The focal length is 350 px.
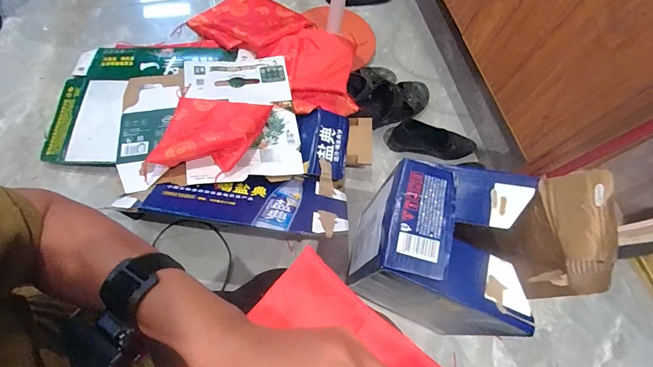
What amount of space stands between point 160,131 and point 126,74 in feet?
0.708

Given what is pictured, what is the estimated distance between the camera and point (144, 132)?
2.502ft

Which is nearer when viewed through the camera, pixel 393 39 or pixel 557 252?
pixel 557 252

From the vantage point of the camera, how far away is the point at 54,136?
0.797m

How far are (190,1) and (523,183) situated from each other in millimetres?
1059

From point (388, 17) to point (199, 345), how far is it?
1.164 meters

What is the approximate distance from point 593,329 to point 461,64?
2.419ft

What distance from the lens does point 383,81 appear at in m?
0.941

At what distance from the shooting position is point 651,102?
62.7 cm

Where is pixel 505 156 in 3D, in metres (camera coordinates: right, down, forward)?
(0.480, -0.071, 0.978)

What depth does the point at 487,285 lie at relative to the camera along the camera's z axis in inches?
21.01

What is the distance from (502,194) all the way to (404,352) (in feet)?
1.110

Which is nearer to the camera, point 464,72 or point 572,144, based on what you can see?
point 572,144

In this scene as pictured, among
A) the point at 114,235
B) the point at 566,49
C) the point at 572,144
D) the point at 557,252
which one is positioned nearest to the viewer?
the point at 114,235

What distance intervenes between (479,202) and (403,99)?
0.440m

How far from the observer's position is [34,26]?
2.890 feet

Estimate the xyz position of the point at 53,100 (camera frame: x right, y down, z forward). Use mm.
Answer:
(-703, -212, 836)

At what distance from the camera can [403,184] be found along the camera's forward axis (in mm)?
572

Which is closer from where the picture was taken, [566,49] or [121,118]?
[566,49]

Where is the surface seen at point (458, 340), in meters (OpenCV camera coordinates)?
(0.289, 0.348, 0.783)

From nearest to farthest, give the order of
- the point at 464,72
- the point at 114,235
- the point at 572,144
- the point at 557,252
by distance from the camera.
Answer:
the point at 114,235 → the point at 557,252 → the point at 572,144 → the point at 464,72

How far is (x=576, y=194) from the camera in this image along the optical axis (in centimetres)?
55.0

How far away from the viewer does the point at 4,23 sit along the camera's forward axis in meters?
0.867
